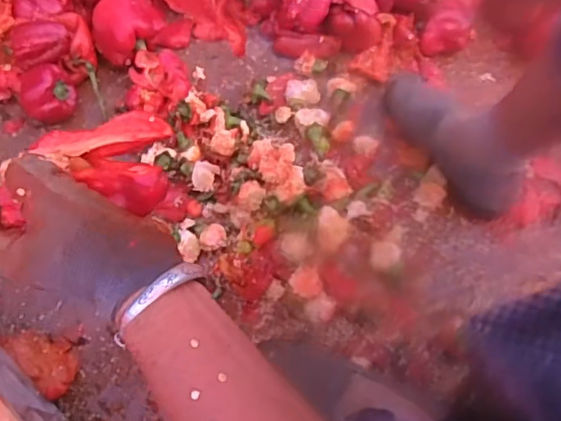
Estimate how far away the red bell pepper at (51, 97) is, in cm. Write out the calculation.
Opposite edges: (47, 63), (47, 124)
Real span: about 8.9 cm
Apparent span = 124 - 63 = 61 px
Focal length: about 580 px
Depth = focal length * real span / apparent span = 580 * 8.9 / 61 = 84.6 cm
